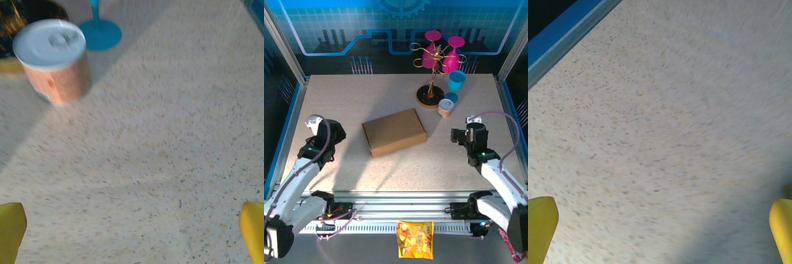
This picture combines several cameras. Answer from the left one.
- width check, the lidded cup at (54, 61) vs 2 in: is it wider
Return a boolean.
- True
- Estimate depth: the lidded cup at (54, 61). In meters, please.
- 0.218 m.
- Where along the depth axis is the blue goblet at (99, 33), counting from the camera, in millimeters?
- 327 mm.
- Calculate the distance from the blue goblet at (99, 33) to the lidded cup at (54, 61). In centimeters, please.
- 13.9 cm.
